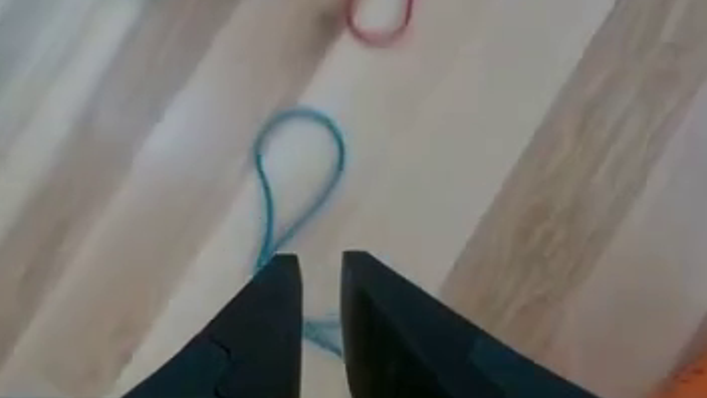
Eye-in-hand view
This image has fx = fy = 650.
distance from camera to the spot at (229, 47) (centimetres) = 26.6
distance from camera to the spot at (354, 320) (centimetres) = 9.8
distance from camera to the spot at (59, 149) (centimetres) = 25.9
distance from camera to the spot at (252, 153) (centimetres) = 26.4
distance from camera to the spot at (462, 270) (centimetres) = 26.6
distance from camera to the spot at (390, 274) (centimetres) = 10.1
